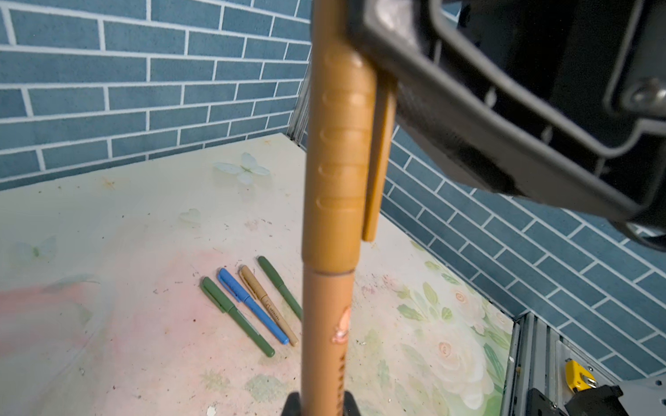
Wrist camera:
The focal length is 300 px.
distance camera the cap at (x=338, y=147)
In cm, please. Around 5.7 cm.
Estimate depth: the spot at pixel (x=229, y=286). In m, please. 0.411 m, roughly.
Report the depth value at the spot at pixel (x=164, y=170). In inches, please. It's roughly 20.7 in from the lens.
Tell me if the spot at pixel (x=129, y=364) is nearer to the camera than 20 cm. no
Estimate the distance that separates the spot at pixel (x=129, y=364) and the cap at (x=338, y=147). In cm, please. Approximately 36.8 cm.
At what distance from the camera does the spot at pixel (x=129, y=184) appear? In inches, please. Roughly 18.5 in from the viewpoint.
